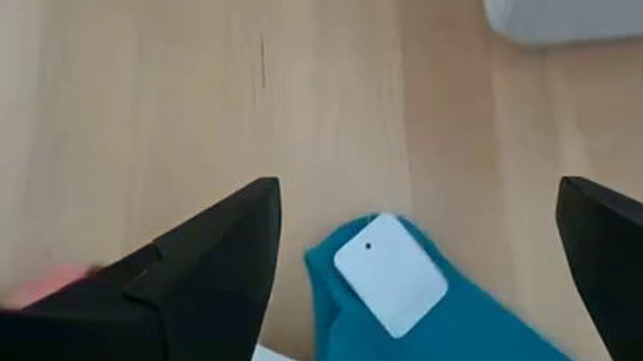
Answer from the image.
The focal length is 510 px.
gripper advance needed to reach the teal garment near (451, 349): 93 millimetres
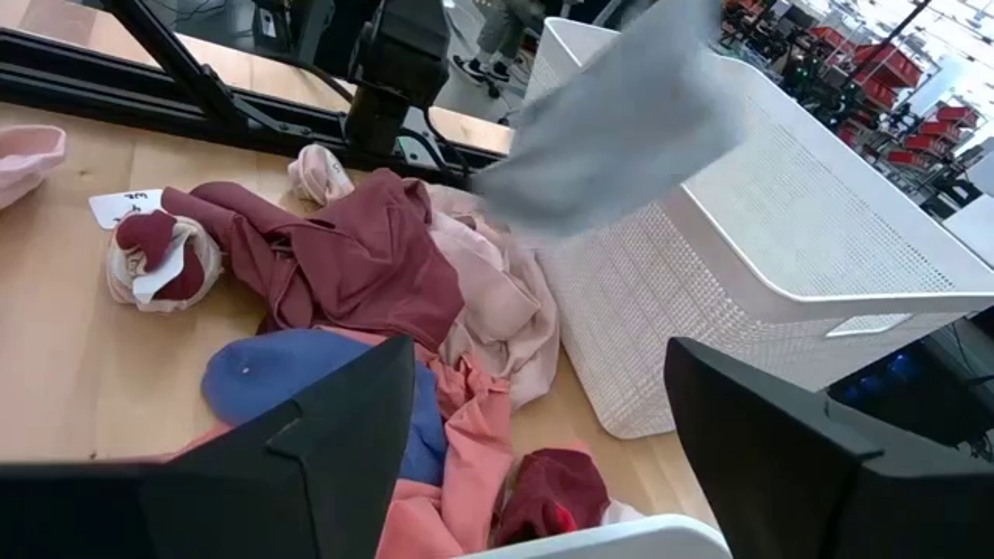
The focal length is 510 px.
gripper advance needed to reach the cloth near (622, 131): 160 millimetres
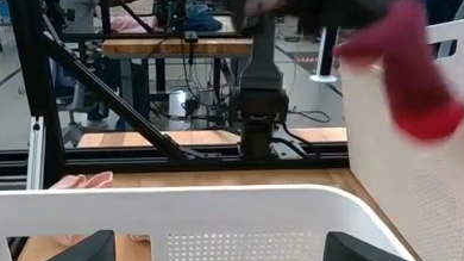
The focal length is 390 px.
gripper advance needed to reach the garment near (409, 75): 223 millimetres
